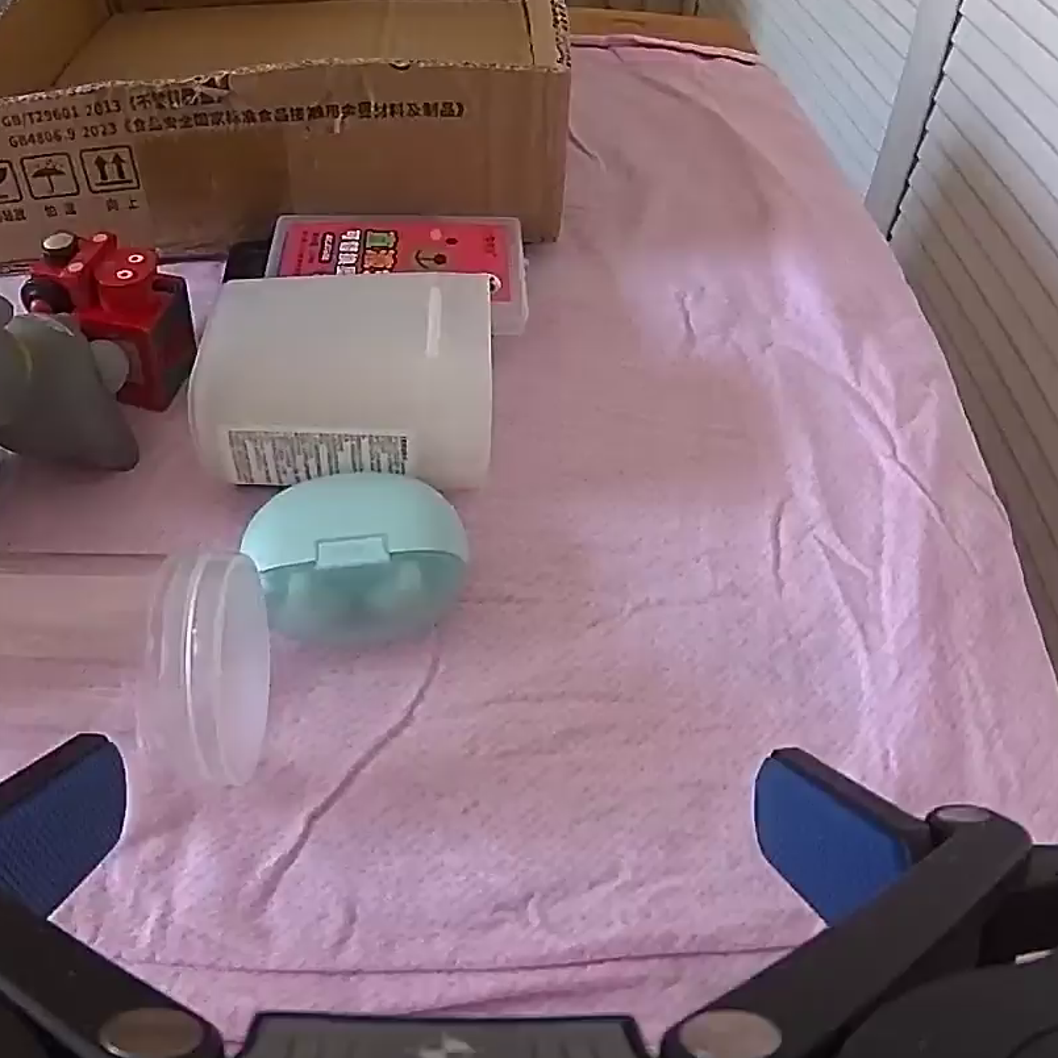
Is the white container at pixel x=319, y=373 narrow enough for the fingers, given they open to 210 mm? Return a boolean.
True

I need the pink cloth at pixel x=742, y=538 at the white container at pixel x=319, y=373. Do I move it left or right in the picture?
Left.

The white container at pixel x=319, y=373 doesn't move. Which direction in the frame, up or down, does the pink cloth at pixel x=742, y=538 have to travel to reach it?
Up.

